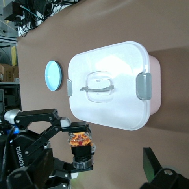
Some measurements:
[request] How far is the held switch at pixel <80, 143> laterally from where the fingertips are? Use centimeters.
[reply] 3.2 to the left
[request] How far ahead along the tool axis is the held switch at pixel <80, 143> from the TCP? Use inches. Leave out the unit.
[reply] 3.0
